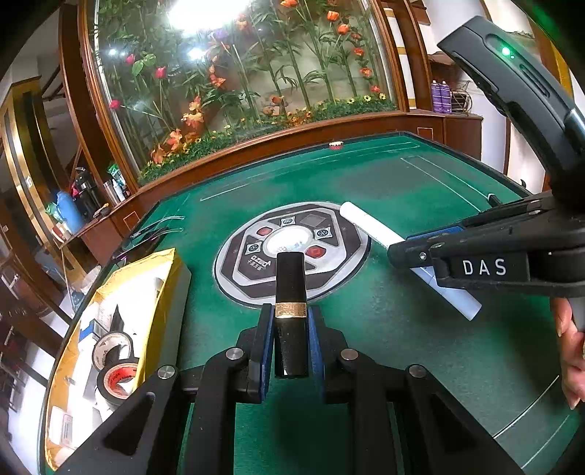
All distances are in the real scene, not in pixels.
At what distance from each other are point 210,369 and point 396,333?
0.14 meters

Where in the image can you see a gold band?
(290, 310)

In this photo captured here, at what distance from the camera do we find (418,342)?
0.444 feet

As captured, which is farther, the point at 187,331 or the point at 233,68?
the point at 233,68

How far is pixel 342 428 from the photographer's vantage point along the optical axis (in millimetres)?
106

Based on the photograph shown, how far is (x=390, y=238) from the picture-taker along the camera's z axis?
0.16 metres

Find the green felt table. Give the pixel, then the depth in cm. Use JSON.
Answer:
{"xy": [402, 336], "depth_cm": 14.4}

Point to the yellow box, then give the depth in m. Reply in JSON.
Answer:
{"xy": [157, 285], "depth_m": 0.188}

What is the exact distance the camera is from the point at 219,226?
0.36m

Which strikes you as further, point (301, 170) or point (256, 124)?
point (256, 124)

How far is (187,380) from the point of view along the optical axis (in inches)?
2.56

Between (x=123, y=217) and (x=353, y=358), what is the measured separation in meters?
1.60

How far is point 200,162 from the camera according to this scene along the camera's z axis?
1.13 m

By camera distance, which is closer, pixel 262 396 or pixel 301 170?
pixel 262 396

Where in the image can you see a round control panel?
(293,249)

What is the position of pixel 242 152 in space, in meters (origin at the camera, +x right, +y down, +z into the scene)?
(-0.261, -0.558, 1.142)

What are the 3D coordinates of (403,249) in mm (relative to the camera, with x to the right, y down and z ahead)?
(75, -2, 135)

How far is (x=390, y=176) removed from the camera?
13.67 inches

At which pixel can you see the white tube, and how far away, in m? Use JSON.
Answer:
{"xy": [366, 223], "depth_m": 0.176}

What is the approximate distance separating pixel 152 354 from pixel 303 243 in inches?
7.72

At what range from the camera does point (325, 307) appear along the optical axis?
18.6 cm

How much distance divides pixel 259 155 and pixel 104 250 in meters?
1.29
